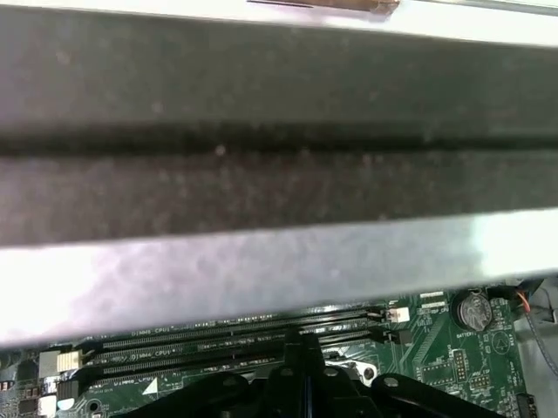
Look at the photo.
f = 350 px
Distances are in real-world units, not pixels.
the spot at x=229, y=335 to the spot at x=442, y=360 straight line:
12 cm.
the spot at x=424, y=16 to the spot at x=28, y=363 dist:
29 cm.
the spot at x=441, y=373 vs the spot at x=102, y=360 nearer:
The spot at x=102, y=360.
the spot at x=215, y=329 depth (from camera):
16 cm.
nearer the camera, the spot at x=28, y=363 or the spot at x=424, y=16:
The spot at x=28, y=363.
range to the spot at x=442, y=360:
18 cm.
